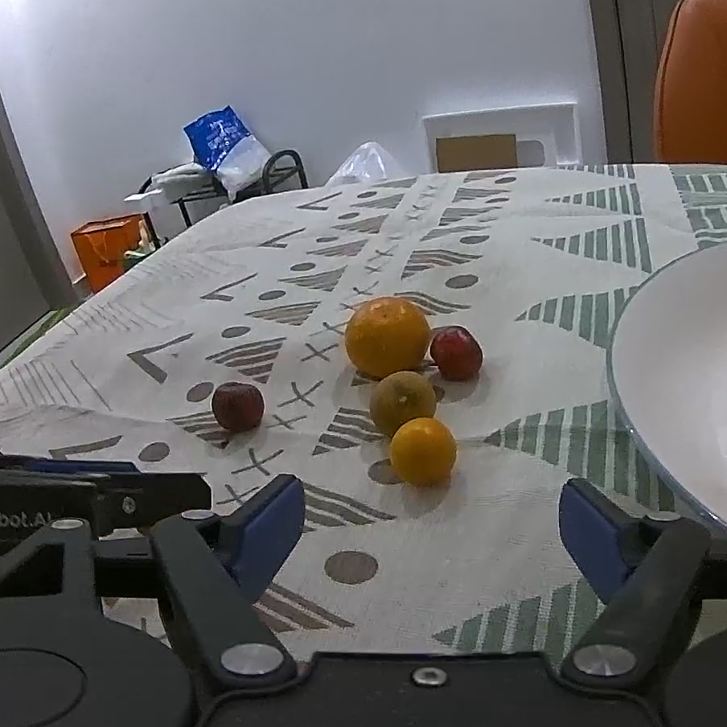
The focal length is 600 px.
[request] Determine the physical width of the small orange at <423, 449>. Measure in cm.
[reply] Around 2.5cm across.
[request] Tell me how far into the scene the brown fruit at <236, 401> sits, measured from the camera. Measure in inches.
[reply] It's roughly 10.6in from the lens.
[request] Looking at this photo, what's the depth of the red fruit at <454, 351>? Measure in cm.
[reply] That's 27.0cm.
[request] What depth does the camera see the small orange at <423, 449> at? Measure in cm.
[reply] Close to 21.8cm.
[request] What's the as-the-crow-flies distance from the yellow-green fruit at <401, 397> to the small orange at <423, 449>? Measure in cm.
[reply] The distance is about 3.2cm.
